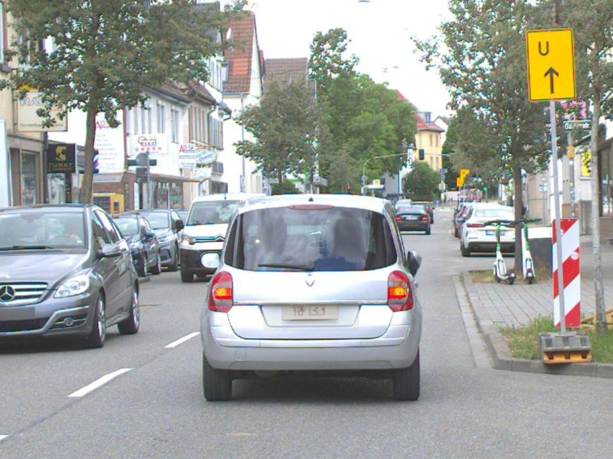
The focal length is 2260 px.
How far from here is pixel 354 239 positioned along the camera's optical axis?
53.4ft

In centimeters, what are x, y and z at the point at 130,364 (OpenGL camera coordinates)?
(-164, -125, -2093)

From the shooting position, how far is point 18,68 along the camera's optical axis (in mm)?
55241

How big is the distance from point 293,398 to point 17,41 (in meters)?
39.3

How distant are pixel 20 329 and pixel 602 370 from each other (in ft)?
23.7

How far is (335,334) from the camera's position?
1614 cm

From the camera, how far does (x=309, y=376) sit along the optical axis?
16779mm

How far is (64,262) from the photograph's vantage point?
80.5 feet

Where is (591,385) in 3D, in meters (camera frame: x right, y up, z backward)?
(2.31, -1.25, -18.22)

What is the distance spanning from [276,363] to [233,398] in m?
0.58

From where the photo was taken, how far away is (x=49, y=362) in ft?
70.2

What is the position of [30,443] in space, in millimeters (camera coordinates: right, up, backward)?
(-1704, -1317, -13967)

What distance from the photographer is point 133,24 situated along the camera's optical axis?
44578mm

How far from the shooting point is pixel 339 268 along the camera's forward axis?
16.2 meters

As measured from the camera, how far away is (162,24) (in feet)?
149

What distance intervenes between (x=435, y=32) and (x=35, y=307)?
22108 millimetres
